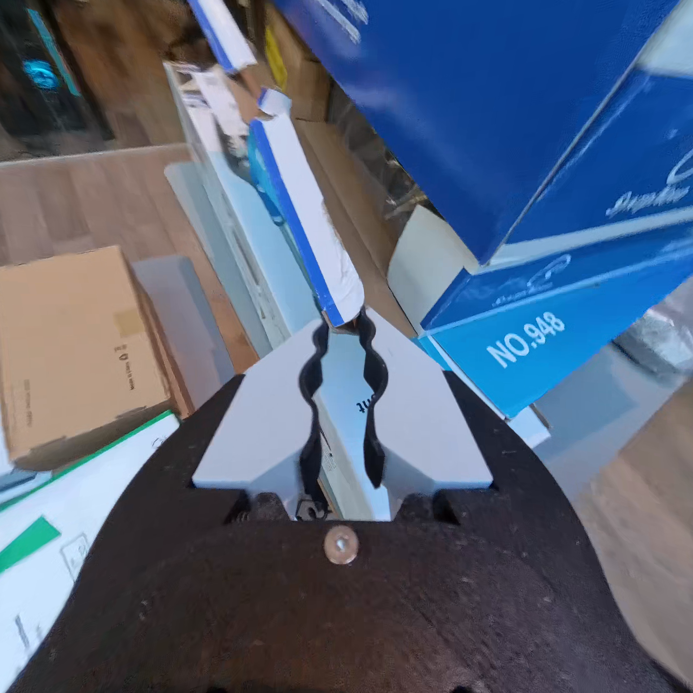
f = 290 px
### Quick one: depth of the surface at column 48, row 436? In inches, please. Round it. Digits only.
14

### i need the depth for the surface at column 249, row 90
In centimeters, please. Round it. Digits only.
19

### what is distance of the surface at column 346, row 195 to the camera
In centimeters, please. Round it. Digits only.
23

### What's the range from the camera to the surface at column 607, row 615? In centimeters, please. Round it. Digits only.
5

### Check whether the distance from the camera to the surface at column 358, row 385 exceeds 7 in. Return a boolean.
True

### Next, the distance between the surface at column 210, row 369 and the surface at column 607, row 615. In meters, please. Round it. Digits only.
0.59

